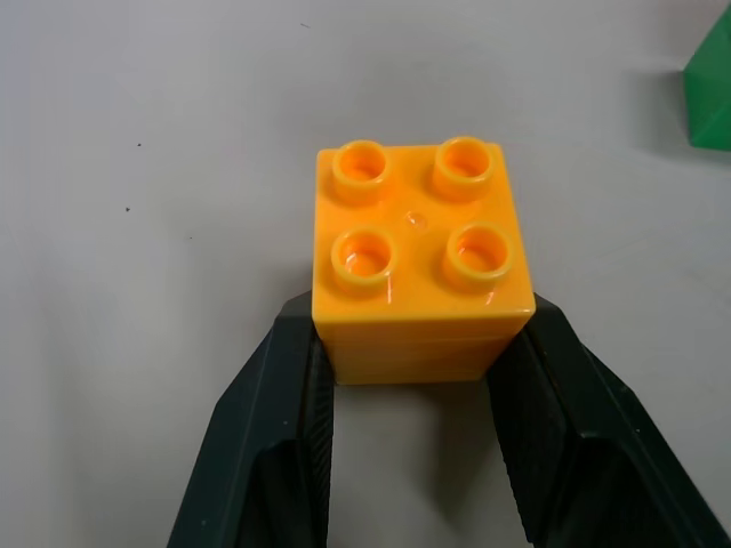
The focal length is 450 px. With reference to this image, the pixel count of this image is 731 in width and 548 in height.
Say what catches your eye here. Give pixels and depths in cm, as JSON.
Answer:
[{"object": "yellow-orange cube", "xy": [422, 260], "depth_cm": 7.2}]

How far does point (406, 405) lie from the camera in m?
0.090

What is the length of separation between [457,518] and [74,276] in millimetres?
106

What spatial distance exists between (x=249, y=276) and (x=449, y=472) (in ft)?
0.206

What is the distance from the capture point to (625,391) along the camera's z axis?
0.064 metres

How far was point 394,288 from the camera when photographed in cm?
7.0

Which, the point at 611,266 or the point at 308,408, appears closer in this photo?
the point at 308,408

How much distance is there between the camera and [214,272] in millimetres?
111

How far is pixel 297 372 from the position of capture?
6.6cm

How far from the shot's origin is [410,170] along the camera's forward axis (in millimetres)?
80

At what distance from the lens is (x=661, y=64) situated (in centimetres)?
13.9

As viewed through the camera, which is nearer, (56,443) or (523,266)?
(523,266)

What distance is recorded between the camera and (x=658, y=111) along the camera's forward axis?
0.131 m

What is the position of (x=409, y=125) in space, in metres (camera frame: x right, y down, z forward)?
(0.013, -0.044, 0.132)

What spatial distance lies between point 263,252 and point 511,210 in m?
0.062

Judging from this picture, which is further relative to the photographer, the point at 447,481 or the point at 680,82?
the point at 680,82

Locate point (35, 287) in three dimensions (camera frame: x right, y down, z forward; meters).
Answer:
(-0.084, 0.003, 0.113)

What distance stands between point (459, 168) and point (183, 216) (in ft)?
0.254
